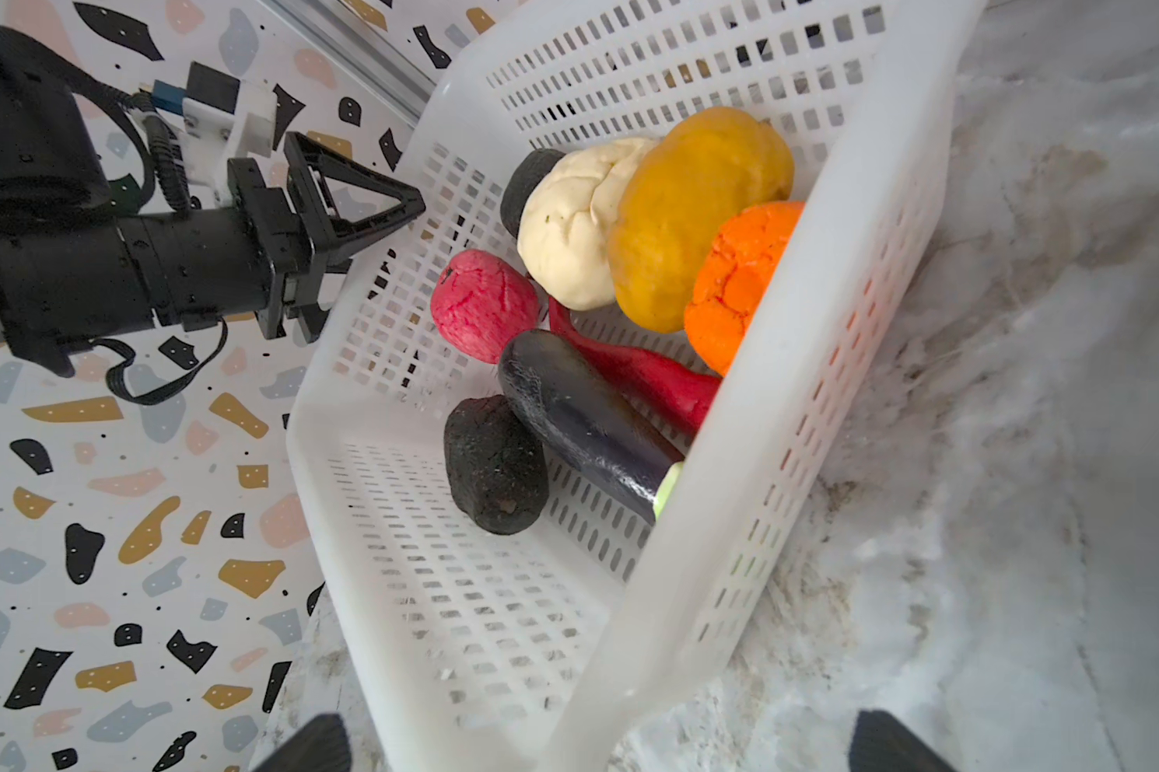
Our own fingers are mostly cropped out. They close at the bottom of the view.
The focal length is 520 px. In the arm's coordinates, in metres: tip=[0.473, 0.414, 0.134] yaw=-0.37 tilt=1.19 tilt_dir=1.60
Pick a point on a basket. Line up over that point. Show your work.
Basket: pixel (522, 642)
Going straight down, the gripper lands at: (839, 756)
Gap right in the picture ≈ -0.087 m
Gap up in the picture ≈ 0.037 m
Picture right, in the arm's axes = (cos(yaw), sin(yaw)) = (cos(-0.37), sin(-0.37)) = (0.932, -0.362)
Picture up, in the arm's axes = (-sin(yaw), cos(yaw)) = (0.362, 0.932)
Move = gap right * picture right + gap up * picture up = -0.087 * (0.932, -0.362) + 0.037 * (0.362, 0.932) = (-0.068, 0.066) m
Goal = tip + move = (0.473, 0.414) + (-0.068, 0.066) = (0.405, 0.480) m
Length of the move = sqrt((-0.068)^2 + 0.066^2) = 0.095 m
Lined up before the move (within 0.02 m)? 0.095 >= 0.02, so no
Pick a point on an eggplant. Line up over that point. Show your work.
Eggplant: pixel (568, 405)
Going straight down, the gripper lands at: (839, 756)
Gap right in the picture ≈ -0.056 m
Gap up in the picture ≈ 0.119 m
Picture right, in the arm's axes = (cos(yaw), sin(yaw)) = (cos(-0.37), sin(-0.37)) = (0.932, -0.362)
Picture up, in the arm's axes = (-sin(yaw), cos(yaw)) = (0.362, 0.932)
Move = gap right * picture right + gap up * picture up = -0.056 * (0.932, -0.362) + 0.119 * (0.362, 0.932) = (-0.009, 0.131) m
Goal = tip + move = (0.473, 0.414) + (-0.009, 0.131) = (0.464, 0.545) m
Length of the move = sqrt((-0.009)^2 + 0.131^2) = 0.131 m
Lined up before the move (within 0.02 m)? 0.131 >= 0.02, so no
